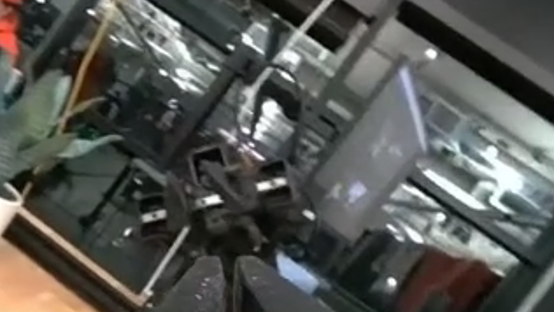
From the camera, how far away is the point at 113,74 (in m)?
3.557

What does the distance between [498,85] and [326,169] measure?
2.814 m

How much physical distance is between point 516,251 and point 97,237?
2558 millimetres

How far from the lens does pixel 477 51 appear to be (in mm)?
3518

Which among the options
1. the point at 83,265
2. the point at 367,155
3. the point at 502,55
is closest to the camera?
the point at 83,265

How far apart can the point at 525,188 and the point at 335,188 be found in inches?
109.08

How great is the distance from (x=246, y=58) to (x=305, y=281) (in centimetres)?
58.8

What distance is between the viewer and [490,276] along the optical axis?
371.1cm

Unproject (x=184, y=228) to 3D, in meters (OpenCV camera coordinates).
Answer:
(-0.104, 0.082, 0.626)

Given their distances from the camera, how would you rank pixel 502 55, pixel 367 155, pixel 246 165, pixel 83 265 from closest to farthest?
pixel 246 165, pixel 83 265, pixel 367 155, pixel 502 55

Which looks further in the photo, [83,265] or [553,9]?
[553,9]

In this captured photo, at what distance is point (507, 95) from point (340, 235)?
2600 mm

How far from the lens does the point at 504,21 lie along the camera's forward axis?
3.468 meters

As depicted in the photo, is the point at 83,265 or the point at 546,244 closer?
the point at 83,265

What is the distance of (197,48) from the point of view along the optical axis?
3586 mm

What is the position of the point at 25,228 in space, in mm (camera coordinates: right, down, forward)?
(-368, 106, 780)

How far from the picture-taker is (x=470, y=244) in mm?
3726

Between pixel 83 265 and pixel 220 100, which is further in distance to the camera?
pixel 220 100

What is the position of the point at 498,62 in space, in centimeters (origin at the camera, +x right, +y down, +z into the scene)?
(122.4, -52.6, 351.0)

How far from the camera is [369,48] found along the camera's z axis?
142.60 inches

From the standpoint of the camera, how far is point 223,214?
617 mm

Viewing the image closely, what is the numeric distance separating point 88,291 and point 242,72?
0.843 metres

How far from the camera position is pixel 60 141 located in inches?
25.67
